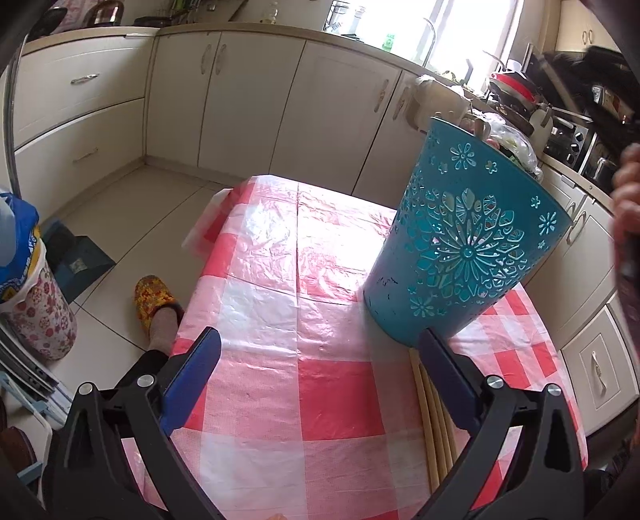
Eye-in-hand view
Query: The teal cut-out holder near (460, 248) and the yellow slipper near (154, 298): distance?
Result: 61.3 cm
Query: Distance of pixel (381, 311) from the lens?
Result: 19.4 cm
Query: Could you work out the distance between pixel (373, 301) and the red-and-white checked tablecloth near (320, 384)?
Result: 8.6 cm
